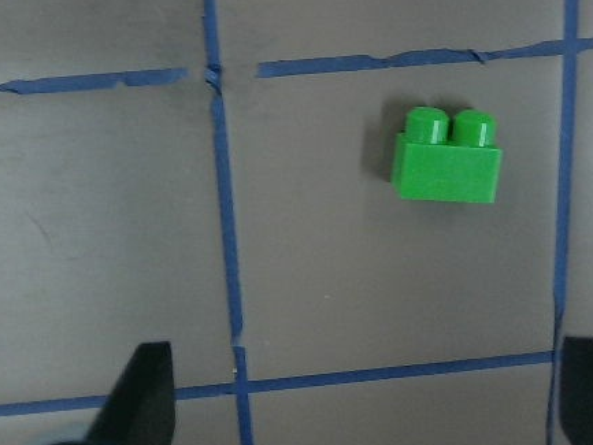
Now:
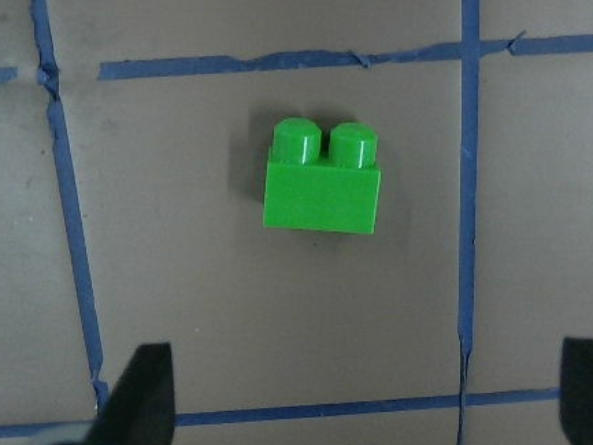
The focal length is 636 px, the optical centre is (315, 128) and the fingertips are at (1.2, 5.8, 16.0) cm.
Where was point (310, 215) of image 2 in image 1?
[441, 187]
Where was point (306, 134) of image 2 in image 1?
[435, 119]
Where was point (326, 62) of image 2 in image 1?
[449, 59]
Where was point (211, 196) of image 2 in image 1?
[346, 175]
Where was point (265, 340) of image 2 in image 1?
[386, 304]
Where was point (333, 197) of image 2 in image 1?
[461, 171]
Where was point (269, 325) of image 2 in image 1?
[390, 290]
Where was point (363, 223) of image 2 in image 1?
[485, 194]
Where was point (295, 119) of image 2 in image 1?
[423, 107]
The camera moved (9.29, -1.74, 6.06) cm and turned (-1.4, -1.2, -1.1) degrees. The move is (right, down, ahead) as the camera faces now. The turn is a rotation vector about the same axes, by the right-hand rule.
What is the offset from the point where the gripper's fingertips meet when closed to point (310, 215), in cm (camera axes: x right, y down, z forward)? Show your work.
In image 1: (441, 187)
Lens distortion: small
With the camera's turn undone = (441, 187) rotated by (1.4, 1.2, 1.1) degrees = (454, 174)
Disparity in x = 454 - 310 = 144 px
Pixels from centre = 454 - 315 = 139 px
Depth = (focal length * move right - pixels from centre * move ahead) / disparity = (636 * 9.29 - 139 * 6.06) / 144 = (5908.44 - 842.34) / 144 = 5066.1 / 144 = 35.2 cm
Right of the camera = (x - centre x) * depth / focal length = (310 - 315) * 35.2 / 636 = -0.3 cm
Down from the camera = (y - centre y) * depth / focal length = (215 - 128) * 35.2 / 636 = 4.8 cm
From the fingertips = (right, down, depth) - fingertips = (-0.3, 4.8, 35.2) - (1.2, 5.8, 16.0) = (-1.5, -1.0, 19.2) cm
Would closing now pinch that exact spot? no
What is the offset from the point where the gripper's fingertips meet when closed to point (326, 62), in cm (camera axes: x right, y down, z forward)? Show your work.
In image 1: (449, 59)
Lens distortion: small
With the camera's turn undone = (449, 59) rotated by (1.4, 1.2, 1.1) degrees = (465, 46)
Disparity in x = 465 - 326 = 139 px
Pixels from centre = 465 - 315 = 150 px
Depth = (focal length * move right - pixels from centre * move ahead) / disparity = (636 * 9.29 - 150 * 6.06) / 139 = (5908.44 - 909) / 139 = 4999.44 / 139 = 36.0 cm
Right of the camera = (x - centre x) * depth / focal length = (326 - 315) * 36.0 / 636 = 0.6 cm
Down from the camera = (y - centre y) * depth / focal length = (62 - 128) * 36.0 / 636 = -3.7 cm
From the fingertips = (right, down, depth) - fingertips = (0.6, -3.7, 36.0) - (1.2, 5.8, 16.0) = (-0.6, -9.5, 20.0) cm
Would closing now pinch that exact spot? no
